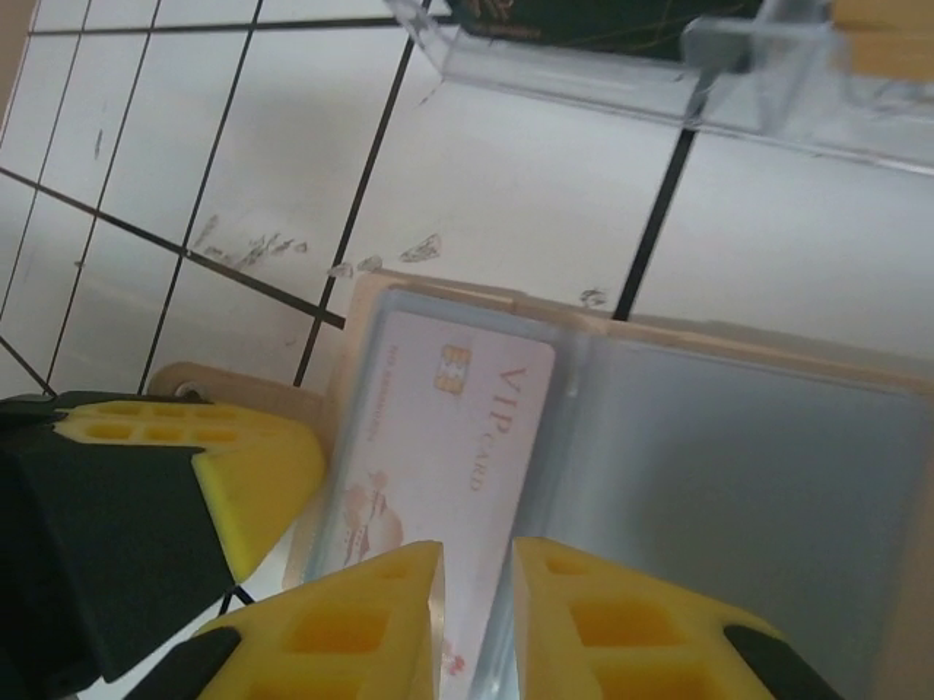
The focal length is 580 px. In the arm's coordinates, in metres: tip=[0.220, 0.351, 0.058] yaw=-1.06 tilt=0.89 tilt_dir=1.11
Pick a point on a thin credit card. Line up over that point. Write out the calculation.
Thin credit card: at (440, 451)
Where the gripper would land: (577, 548)
Gap right in the image ≈ -0.037 m
Gap up in the image ≈ 0.023 m
Image right, in the arm's axes = (cos(yaw), sin(yaw)) = (cos(-1.06), sin(-1.06)) = (0.489, -0.872)
Image up, in the arm's axes = (-sin(yaw), cos(yaw)) = (0.872, 0.489)
Move = gap right × image right + gap up × image up = -0.037 × (0.489, -0.872) + 0.023 × (0.872, 0.489) = (0.002, 0.044) m
Goal = tip + move = (0.220, 0.351) + (0.002, 0.044) = (0.222, 0.395) m
Length of the move = √(0.002² + 0.044²) = 0.044 m
Lined up already (within 0.02 m)? 0.044 ≥ 0.02, so no
